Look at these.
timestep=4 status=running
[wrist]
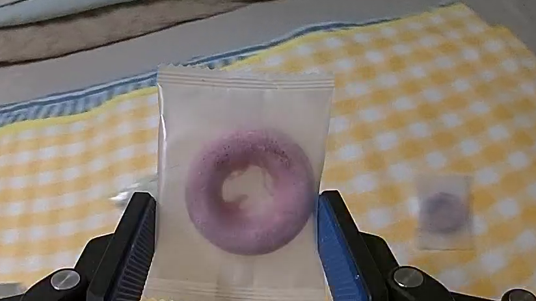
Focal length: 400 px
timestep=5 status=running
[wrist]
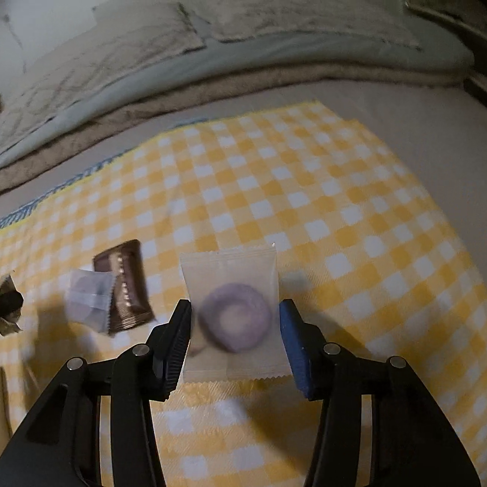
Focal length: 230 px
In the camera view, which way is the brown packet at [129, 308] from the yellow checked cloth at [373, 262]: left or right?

Left

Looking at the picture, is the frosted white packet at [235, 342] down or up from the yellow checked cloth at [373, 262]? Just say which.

Down

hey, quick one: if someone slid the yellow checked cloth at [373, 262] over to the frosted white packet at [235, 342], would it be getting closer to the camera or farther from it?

Closer

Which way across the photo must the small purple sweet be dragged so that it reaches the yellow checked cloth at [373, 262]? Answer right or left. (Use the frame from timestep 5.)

Right

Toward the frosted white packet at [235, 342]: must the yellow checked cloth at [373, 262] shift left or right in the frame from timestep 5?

Left

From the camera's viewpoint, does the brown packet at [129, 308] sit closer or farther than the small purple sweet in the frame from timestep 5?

Farther

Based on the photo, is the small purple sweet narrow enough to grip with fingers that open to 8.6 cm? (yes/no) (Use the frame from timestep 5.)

Yes

